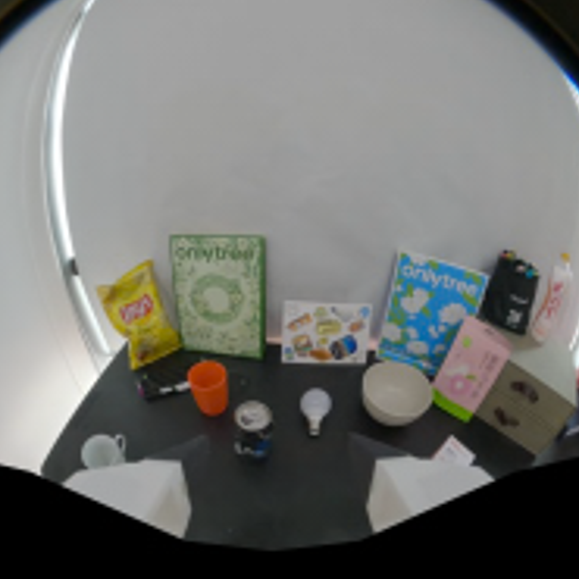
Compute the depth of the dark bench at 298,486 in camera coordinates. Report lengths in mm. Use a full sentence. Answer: The distance from the camera to the dark bench at 298,486 is 366 millimetres.
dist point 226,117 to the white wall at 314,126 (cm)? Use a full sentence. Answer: Between point 226,117 and the white wall at 314,126, the distance is 16.5 centimetres.
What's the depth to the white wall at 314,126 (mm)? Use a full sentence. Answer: From where the picture was taken, the white wall at 314,126 is about 440 millimetres away.
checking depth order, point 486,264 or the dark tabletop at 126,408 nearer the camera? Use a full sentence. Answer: Between point 486,264 and the dark tabletop at 126,408, the one more in the foreground is the dark tabletop at 126,408.
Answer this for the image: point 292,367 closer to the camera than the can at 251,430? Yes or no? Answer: no
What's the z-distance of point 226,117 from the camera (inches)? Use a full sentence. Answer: From the viewpoint of this photo, point 226,117 is 17.1 inches away.
